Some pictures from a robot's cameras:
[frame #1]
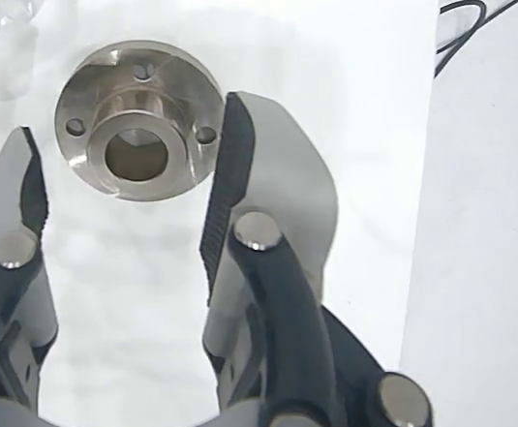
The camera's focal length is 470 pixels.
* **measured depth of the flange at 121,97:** 13 cm
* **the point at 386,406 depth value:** 8 cm
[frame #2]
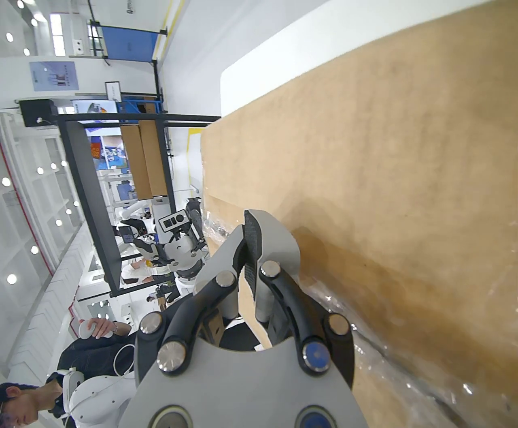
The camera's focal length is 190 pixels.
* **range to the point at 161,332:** 7 cm
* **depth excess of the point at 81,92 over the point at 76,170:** 191 cm
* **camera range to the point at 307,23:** 26 cm
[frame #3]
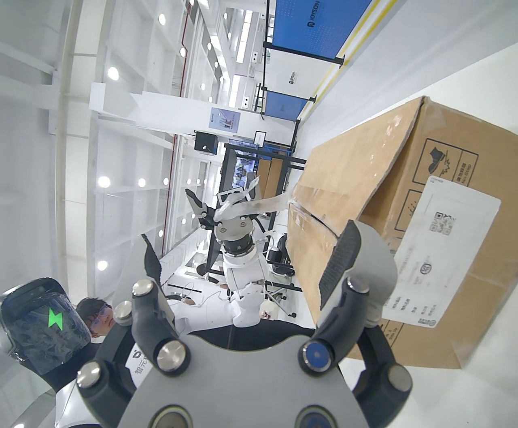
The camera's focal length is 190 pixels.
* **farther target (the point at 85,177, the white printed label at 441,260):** The point at 85,177
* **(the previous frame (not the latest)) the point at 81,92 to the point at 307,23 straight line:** 374 cm
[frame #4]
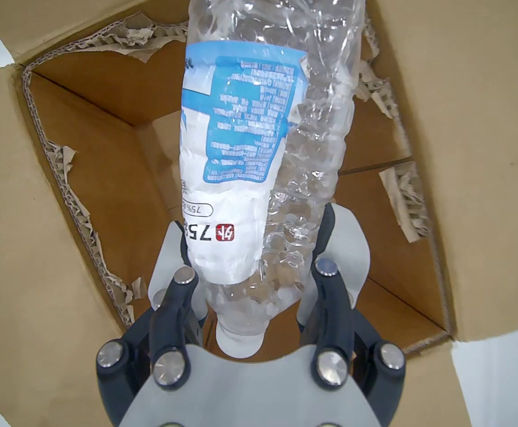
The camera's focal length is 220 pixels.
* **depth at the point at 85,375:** 14 cm
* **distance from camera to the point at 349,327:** 7 cm
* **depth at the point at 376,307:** 23 cm
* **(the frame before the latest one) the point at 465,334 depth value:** 18 cm
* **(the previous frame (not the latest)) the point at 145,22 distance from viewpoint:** 386 cm
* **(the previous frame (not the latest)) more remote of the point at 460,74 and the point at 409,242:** The point at 460,74
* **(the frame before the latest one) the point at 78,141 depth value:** 361 cm
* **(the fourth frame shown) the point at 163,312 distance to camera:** 7 cm
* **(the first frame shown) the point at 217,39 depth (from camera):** 14 cm
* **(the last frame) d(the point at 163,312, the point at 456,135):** 18 cm
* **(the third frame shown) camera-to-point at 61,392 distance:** 39 cm
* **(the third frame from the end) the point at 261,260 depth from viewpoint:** 9 cm
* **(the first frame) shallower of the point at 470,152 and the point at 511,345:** The point at 470,152
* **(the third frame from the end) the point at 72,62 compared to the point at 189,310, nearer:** The point at 189,310
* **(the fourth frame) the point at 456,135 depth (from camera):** 13 cm
